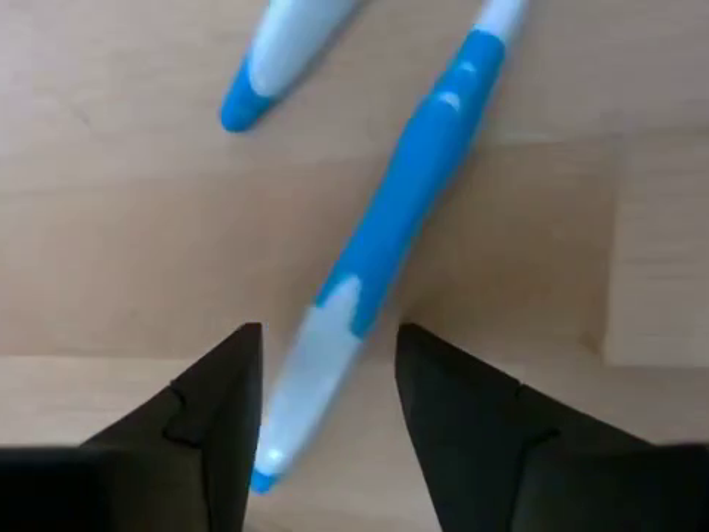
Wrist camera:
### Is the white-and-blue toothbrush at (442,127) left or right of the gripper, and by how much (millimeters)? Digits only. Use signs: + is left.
-17

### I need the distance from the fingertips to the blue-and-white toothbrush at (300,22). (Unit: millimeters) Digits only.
67

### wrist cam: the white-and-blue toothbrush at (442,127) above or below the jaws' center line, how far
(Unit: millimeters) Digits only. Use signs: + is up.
+48

